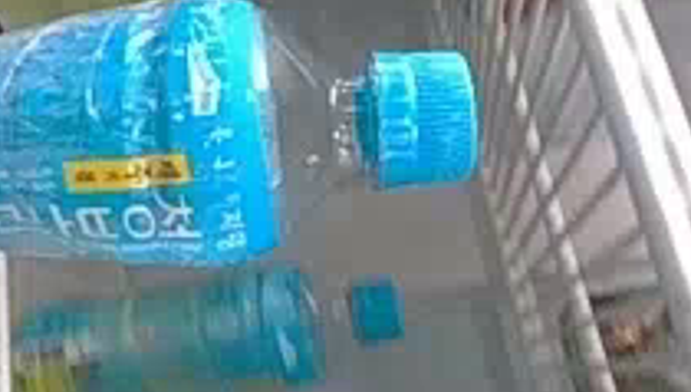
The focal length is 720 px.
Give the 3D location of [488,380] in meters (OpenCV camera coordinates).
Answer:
(0.093, 0.124, 0.521)

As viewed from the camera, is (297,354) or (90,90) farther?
(297,354)

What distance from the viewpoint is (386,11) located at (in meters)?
0.57

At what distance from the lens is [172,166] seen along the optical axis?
109mm

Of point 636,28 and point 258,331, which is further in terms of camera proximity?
point 258,331

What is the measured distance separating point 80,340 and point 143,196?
278 mm

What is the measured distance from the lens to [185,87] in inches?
4.26

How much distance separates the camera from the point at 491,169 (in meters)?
0.50

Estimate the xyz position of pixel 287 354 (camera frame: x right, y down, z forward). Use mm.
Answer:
(-29, 75, 346)

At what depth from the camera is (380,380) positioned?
529mm

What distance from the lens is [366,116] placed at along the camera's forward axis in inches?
4.70

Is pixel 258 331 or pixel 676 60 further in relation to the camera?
pixel 676 60

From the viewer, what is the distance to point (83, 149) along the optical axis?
4.38 inches

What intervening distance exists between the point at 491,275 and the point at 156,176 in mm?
432

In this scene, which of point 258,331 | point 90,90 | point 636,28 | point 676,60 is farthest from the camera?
point 676,60

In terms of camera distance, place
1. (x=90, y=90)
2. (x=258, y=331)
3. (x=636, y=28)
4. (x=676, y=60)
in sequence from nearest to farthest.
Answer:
(x=90, y=90)
(x=636, y=28)
(x=258, y=331)
(x=676, y=60)

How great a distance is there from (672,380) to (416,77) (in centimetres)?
15.5

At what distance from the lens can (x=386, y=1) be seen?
0.57 m

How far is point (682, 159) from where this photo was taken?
0.577 feet

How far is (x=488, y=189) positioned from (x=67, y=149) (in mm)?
428

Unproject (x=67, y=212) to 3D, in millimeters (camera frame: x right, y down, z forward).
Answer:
(-48, 3, 117)

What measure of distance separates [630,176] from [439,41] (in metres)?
0.40

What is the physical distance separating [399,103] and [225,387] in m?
0.27
